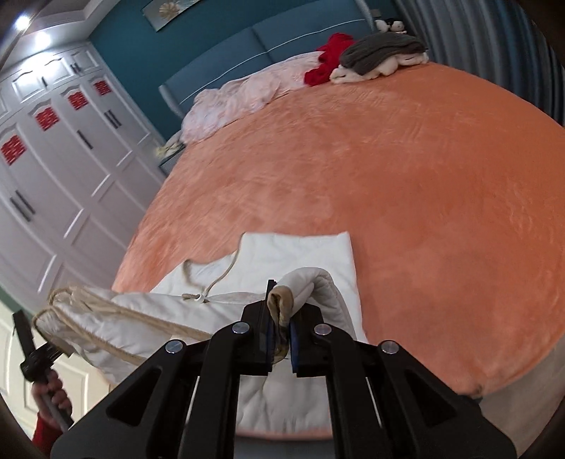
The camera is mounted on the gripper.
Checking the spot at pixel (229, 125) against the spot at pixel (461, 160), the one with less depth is the spot at pixel (461, 160).
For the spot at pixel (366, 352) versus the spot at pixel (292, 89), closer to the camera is the spot at pixel (366, 352).
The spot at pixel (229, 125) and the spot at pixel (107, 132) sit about 1.190 m from each other.
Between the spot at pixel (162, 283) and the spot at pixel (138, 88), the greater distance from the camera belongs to the spot at pixel (138, 88).
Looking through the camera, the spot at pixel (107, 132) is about 1.286 m away.
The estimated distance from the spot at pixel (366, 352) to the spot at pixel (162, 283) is 0.513 m.
